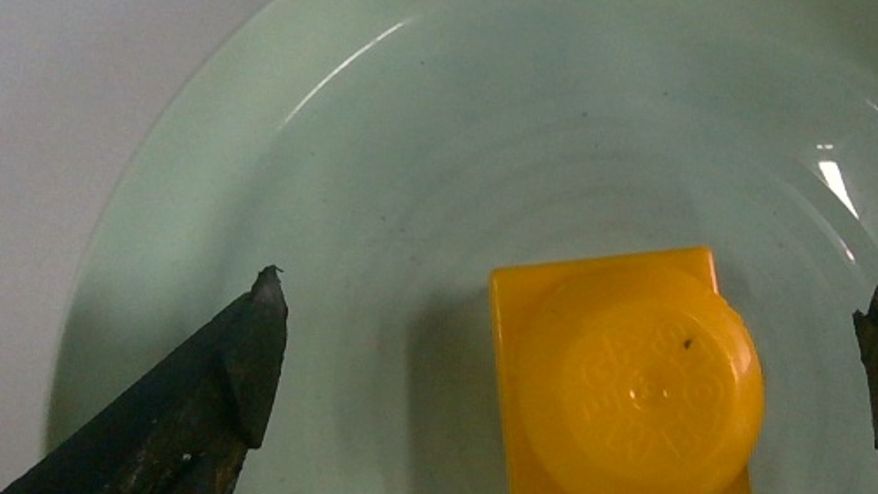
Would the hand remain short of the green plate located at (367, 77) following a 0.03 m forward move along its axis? yes
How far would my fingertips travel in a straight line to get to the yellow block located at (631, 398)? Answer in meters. approximately 0.022 m
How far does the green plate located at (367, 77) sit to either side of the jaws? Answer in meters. 0.035 m left
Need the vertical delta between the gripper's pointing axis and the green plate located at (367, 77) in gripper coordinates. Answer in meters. 0.016 m up
